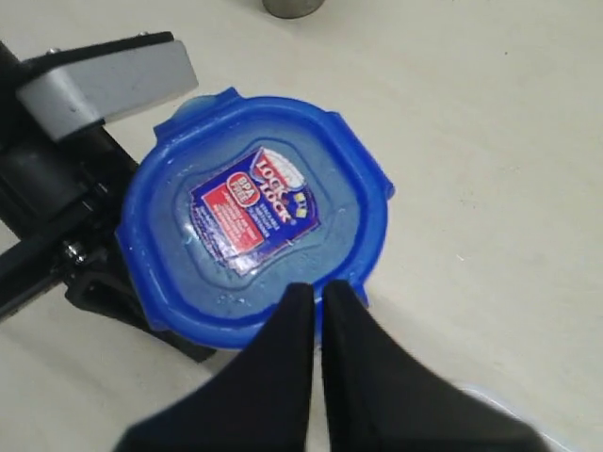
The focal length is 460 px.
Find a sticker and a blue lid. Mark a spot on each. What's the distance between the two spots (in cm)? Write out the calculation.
Sticker: at (250, 212), depth ≈ 13.9 cm
Blue lid: at (258, 195), depth ≈ 14.1 cm
Gap across the image ≈ 0.6 cm
Depth gap = 14.1 - 13.9 = 0.2 cm
Distance = √(gap across the image² + depth gap²) = √(0.6² + 0.2²) = 0.6 cm
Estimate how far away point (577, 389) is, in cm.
26.3
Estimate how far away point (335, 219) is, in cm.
13.6
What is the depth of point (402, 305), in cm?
29.0
